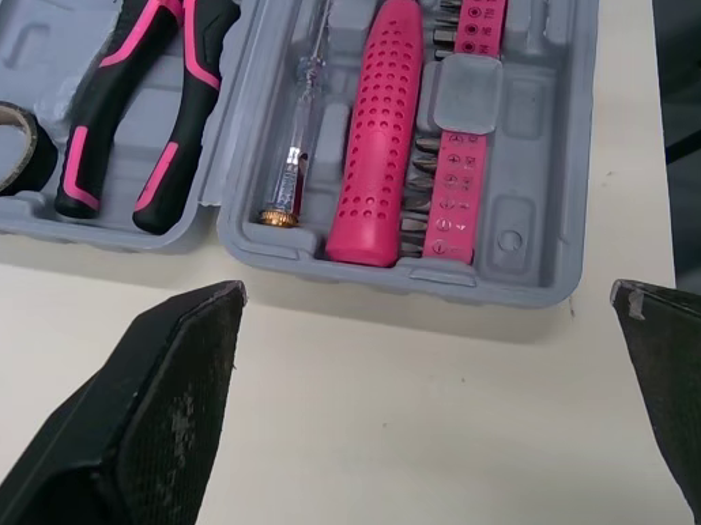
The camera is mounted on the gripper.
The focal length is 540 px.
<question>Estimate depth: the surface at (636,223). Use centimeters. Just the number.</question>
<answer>18.2</answer>
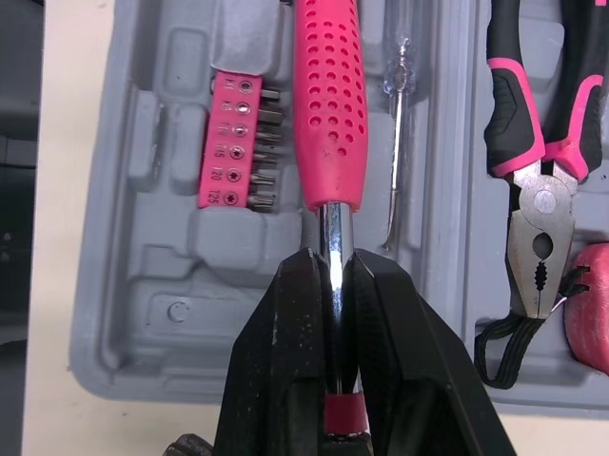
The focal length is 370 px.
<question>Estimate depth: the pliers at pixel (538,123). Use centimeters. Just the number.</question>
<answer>13.5</answer>
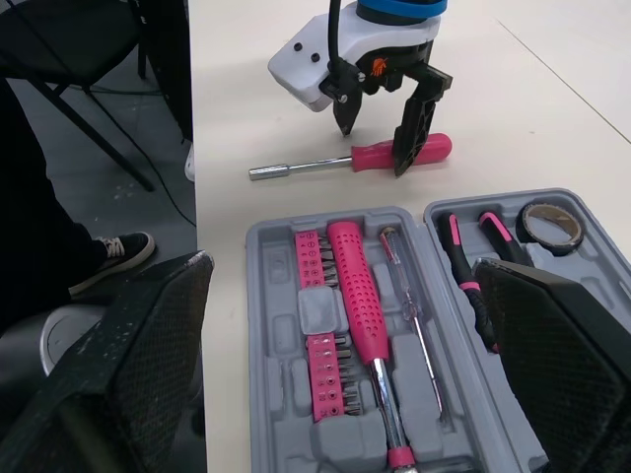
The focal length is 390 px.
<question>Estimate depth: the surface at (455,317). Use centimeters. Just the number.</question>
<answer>22.8</answer>
